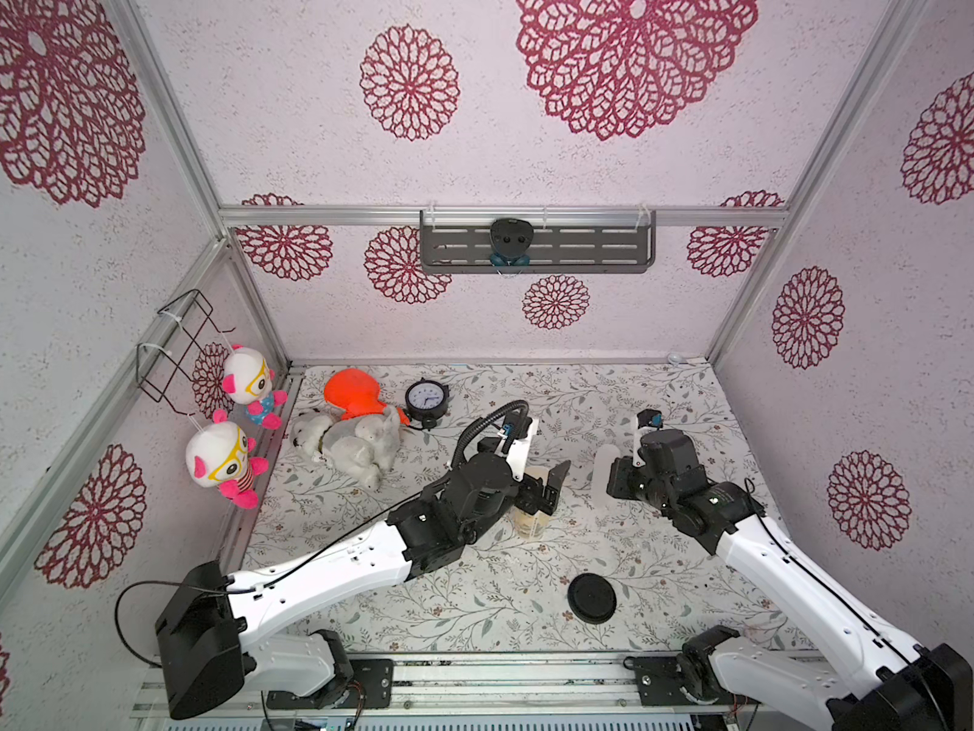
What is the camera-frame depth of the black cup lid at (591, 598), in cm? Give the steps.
Edges: (566, 598), (616, 598)
True span ~ 9.3 cm
Apparent span = 616 - 566 = 50 px
Focal length ~ 450 px
Depth = focal length * true span / apparent span = 450 * 9.3 / 50 = 83.7 cm
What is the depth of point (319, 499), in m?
0.98
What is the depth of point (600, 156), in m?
0.87
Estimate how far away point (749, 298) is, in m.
1.10
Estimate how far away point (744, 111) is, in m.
0.82
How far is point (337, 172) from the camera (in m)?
0.89
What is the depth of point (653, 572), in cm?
88.0
